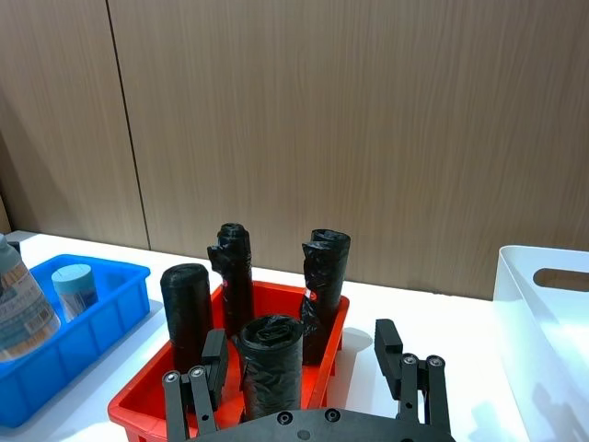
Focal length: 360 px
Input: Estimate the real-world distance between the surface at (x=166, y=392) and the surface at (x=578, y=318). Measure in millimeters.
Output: 592 mm
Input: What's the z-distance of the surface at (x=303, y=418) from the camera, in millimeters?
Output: 108 mm
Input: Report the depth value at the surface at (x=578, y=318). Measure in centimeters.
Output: 50.7 cm
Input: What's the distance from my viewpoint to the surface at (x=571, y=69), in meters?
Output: 0.441 m
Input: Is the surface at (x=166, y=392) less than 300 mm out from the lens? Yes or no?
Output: yes
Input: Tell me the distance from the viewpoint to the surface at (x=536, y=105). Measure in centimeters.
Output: 46.6 cm
